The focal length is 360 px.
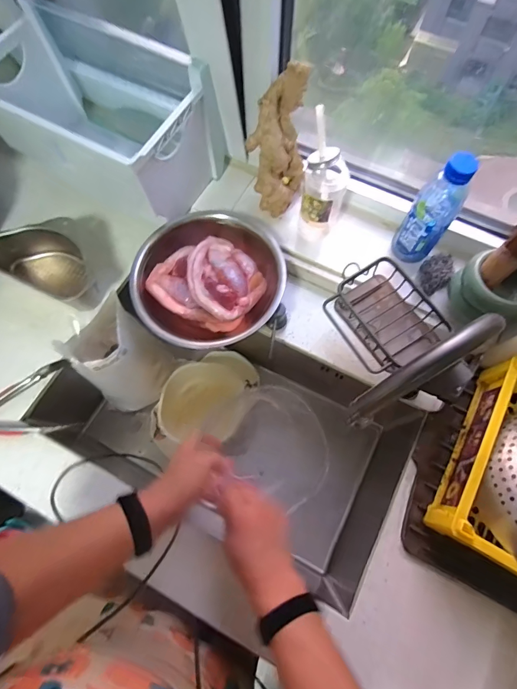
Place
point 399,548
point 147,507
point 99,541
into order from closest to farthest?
point 99,541 → point 147,507 → point 399,548

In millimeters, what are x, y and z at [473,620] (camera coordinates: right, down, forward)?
(314, 404, 532)

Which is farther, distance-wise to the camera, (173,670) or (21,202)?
(21,202)

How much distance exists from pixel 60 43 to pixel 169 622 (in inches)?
40.13

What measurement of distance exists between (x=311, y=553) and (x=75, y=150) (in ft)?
3.11

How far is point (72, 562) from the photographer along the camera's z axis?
1.193 ft

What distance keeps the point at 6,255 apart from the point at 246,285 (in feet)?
1.56

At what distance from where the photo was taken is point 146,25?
2.634 ft

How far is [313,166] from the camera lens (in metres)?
0.59

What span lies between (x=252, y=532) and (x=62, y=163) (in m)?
0.76

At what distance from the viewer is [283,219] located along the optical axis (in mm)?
717

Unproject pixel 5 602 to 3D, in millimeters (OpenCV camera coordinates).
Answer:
(-215, 219, 308)

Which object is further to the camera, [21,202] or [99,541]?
[21,202]

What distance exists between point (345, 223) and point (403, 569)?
0.60m

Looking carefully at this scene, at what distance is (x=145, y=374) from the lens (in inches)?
27.79

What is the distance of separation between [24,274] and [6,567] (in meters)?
0.59

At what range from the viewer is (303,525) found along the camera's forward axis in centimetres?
77.6

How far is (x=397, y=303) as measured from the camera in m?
0.61

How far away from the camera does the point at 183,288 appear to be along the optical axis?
0.64 metres

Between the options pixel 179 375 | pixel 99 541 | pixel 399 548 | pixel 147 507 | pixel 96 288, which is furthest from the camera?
pixel 179 375

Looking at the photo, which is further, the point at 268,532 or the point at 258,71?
the point at 258,71

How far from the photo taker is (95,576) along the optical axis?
373mm

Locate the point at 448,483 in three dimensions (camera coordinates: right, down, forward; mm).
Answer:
(302, 221, 578)
